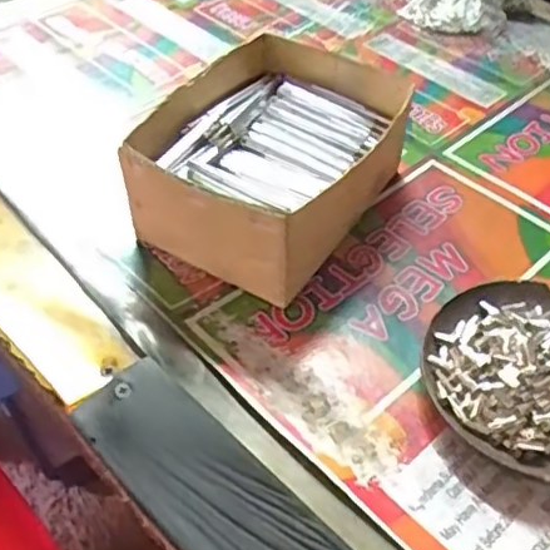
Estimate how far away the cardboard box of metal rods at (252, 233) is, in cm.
43.9
